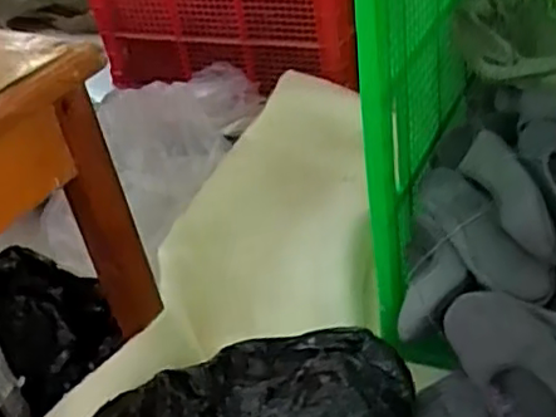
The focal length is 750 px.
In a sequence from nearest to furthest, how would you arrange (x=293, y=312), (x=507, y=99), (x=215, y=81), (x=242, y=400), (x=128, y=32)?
(x=242, y=400) → (x=507, y=99) → (x=293, y=312) → (x=215, y=81) → (x=128, y=32)

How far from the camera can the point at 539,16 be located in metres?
1.117

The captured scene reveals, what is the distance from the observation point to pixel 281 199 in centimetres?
129.6

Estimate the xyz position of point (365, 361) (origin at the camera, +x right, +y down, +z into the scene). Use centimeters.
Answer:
(9.9, 17.1, 84.3)

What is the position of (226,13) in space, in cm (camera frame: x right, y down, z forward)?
(-10.9, -41.4, 160.8)

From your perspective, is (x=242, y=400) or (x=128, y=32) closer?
(x=242, y=400)

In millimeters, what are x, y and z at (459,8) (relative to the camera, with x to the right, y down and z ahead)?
(260, -286, 1068)

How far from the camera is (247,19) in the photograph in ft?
5.256

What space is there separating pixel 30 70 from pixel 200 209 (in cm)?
59.5

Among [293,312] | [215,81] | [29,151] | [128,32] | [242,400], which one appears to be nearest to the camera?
[29,151]

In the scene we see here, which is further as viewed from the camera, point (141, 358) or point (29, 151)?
point (141, 358)

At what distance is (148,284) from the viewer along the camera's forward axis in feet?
2.915

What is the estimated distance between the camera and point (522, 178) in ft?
2.762

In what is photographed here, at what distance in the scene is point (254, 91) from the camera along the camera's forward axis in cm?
164.2

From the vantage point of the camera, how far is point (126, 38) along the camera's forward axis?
1.879m

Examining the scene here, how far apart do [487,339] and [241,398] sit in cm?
27.5

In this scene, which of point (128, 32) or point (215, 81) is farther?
point (128, 32)

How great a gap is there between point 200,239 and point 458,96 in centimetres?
47.1

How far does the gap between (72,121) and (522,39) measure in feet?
2.205

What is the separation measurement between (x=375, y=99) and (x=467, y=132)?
0.271 metres

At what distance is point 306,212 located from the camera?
1.301m

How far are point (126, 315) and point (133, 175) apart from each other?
571 mm

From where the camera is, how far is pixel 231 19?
63.77 inches
